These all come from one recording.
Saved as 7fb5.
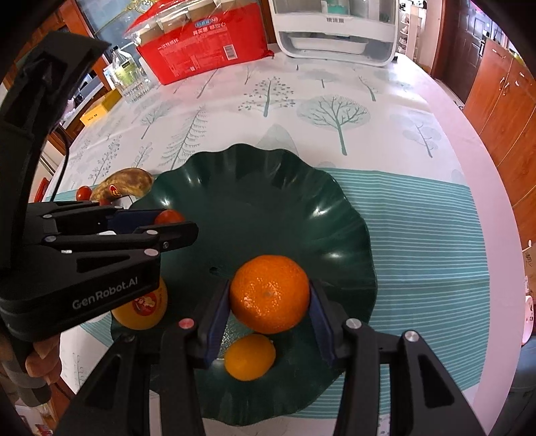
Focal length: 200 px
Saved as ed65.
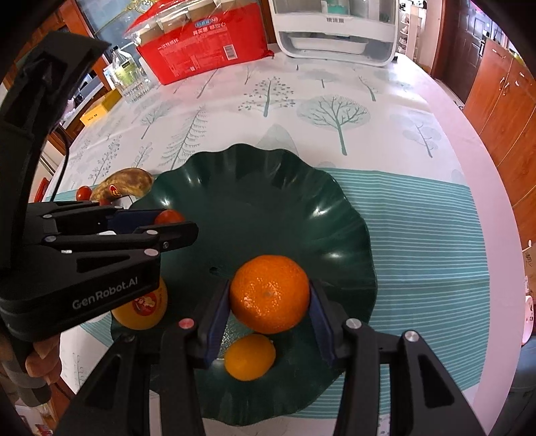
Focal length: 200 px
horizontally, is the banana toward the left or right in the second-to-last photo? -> left
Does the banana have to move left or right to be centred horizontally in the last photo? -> right
